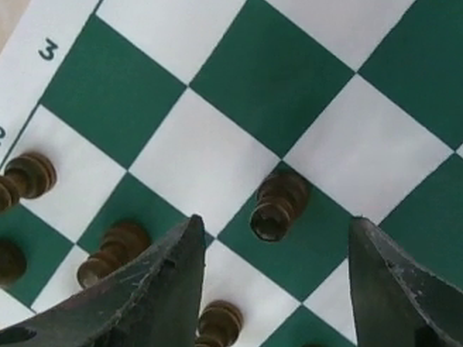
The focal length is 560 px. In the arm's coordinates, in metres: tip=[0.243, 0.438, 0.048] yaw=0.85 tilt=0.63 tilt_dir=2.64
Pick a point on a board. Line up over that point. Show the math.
Board: at (460, 52)
Spot straight below the gripper: (279, 222)
Offset right in the picture ≈ 0.048 m
Offset up in the picture ≈ 0.046 m
Picture right, in the arm's axes = (cos(yaw), sin(yaw)) = (cos(0.85), sin(0.85)) = (0.660, 0.751)
Picture up, in the arm's axes = (-sin(yaw), cos(yaw)) = (-0.751, 0.660)
Move = offset right × picture right + offset up × picture up = 0.048 × (0.660, 0.751) + 0.046 × (-0.751, 0.660) = (-0.003, 0.066) m
Goal = tip + move = (0.243, 0.438) + (-0.003, 0.066) = (0.240, 0.504) m
Length of the move = √((-0.003)² + 0.066²) = 0.066 m
Lined up already (within 0.02 m)? 0.066 ≥ 0.02, so no
